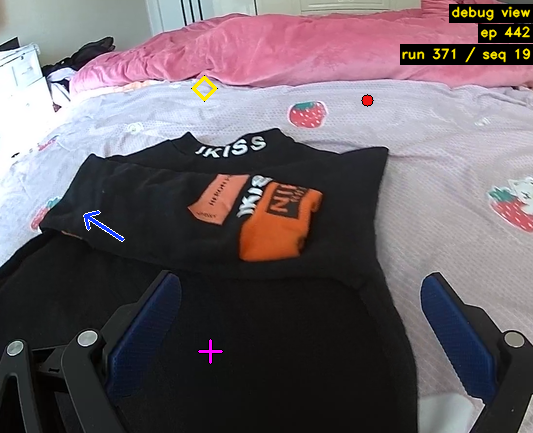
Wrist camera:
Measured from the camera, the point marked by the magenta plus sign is 18.0 cm away.
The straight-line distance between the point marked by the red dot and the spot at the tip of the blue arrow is 43.8 cm.
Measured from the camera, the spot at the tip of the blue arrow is 30.6 cm away.
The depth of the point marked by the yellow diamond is 59.0 cm.
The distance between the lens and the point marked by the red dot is 43.4 cm.
